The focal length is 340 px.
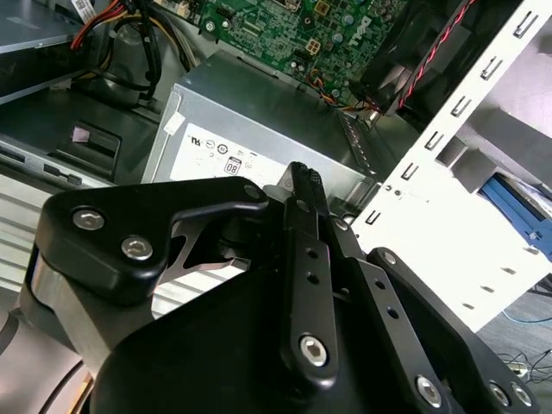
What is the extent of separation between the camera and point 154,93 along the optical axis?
1.136 ft

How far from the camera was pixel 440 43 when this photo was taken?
0.555 feet

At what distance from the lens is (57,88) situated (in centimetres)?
31.4

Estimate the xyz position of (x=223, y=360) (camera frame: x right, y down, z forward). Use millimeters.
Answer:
(-9, 29, 63)

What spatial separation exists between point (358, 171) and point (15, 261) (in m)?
0.511

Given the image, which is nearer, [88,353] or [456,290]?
[88,353]

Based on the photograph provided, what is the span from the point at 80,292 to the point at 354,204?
186 millimetres

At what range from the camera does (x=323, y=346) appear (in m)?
0.066

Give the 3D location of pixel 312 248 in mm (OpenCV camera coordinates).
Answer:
(10, 12, 96)

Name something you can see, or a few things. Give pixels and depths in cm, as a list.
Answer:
- power supply box [260,121]: 20.9 cm

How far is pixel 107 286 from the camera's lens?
0.068 m

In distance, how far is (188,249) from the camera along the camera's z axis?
9.9 centimetres

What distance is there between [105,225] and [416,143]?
17.1 cm

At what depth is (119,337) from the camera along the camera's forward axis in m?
0.065

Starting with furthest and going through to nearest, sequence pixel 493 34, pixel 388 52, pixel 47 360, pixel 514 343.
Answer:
pixel 514 343 → pixel 47 360 → pixel 388 52 → pixel 493 34

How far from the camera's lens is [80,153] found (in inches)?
8.72

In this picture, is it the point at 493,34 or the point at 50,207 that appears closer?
the point at 50,207

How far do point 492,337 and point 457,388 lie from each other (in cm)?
207.2
